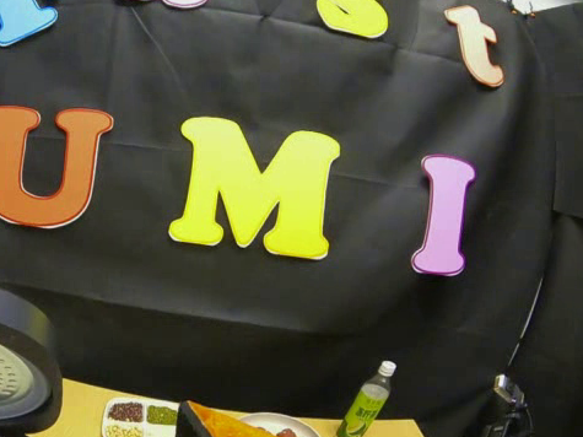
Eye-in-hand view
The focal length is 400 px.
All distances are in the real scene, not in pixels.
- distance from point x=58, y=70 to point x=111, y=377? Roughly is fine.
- 77 cm
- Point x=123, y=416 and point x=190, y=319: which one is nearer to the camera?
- Point x=123, y=416
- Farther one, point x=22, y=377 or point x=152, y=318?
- Point x=152, y=318
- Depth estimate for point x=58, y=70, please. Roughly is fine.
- 67 cm
